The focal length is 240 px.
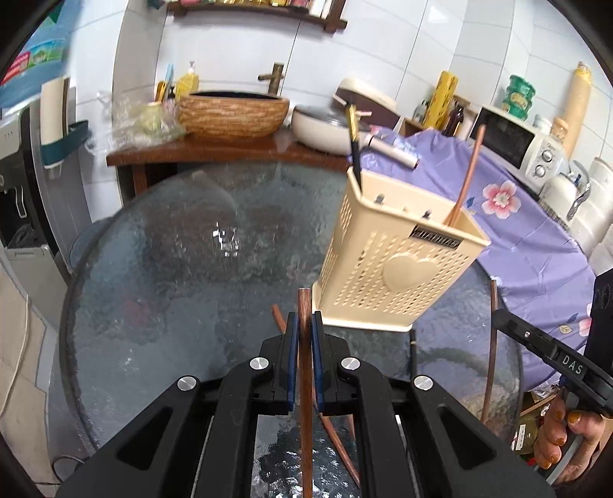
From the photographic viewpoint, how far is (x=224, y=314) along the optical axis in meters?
0.241

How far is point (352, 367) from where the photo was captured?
77 mm

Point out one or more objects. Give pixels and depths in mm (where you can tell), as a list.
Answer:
- cream perforated holder (398, 268): 195 mm
- thin brown stick (465, 179)
- black-handled utensil (354, 145): 186 mm
- lidded pan (326, 126): 636 mm
- wooden chopstick (303, 318): 126 mm
- round glass table (153, 268)

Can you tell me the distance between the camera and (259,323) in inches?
9.60

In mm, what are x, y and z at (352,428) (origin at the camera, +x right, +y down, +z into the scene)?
(44, 162, 177)

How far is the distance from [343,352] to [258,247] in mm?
261

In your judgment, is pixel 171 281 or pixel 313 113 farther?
pixel 313 113

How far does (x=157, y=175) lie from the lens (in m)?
0.638

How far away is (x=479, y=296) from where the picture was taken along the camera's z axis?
372mm

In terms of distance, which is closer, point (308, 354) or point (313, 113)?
point (308, 354)

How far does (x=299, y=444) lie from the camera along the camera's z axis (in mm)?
158

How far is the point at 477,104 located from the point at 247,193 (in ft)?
4.010

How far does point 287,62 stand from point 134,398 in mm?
1177

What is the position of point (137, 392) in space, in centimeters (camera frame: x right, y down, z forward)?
(-15.7, 12.5, 14.9)

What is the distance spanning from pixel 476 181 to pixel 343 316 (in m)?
0.851

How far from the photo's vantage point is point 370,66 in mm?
836

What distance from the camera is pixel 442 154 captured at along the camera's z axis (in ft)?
2.740

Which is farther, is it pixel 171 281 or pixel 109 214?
pixel 109 214
